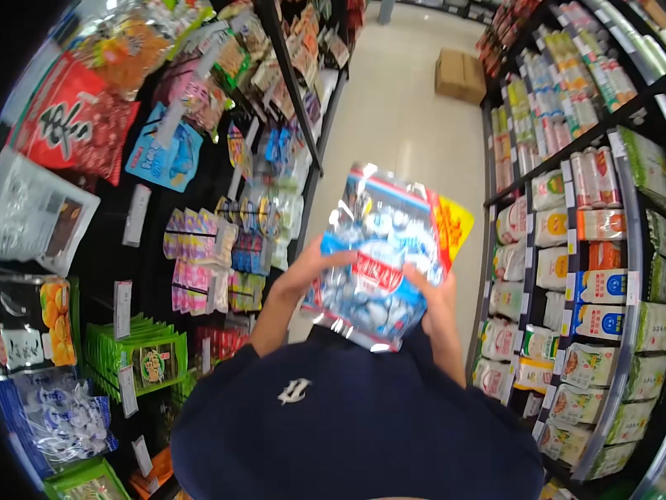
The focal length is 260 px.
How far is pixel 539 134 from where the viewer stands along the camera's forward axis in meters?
0.828

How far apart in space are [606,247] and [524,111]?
3.008ft

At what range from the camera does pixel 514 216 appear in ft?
3.692

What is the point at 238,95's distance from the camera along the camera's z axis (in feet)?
2.864

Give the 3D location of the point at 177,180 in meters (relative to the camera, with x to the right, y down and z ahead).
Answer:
(-0.401, -0.179, 0.550)

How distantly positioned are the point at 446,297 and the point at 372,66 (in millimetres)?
1926

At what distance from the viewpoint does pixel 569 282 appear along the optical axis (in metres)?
0.621

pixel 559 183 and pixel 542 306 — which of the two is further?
pixel 542 306

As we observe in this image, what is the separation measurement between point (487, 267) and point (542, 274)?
0.468 metres

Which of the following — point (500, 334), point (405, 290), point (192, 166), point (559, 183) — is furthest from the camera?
point (500, 334)

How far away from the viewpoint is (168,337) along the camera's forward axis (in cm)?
52.8

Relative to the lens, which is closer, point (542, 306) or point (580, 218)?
point (580, 218)

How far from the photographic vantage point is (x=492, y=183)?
141.0 centimetres

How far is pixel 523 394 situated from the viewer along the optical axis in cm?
80.8

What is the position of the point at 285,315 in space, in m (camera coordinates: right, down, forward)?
(-0.081, 0.107, 0.413)

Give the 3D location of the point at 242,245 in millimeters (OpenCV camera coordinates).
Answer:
(-394, -24, 1071)

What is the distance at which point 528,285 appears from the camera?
883 mm

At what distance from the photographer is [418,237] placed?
14.17 inches

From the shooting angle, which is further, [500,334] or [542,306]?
[500,334]

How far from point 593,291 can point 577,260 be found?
133 mm

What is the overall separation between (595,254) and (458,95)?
1.448 m

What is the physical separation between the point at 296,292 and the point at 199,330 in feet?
2.867

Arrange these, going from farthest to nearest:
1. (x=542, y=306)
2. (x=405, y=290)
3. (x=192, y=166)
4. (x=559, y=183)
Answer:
1. (x=542, y=306)
2. (x=559, y=183)
3. (x=192, y=166)
4. (x=405, y=290)
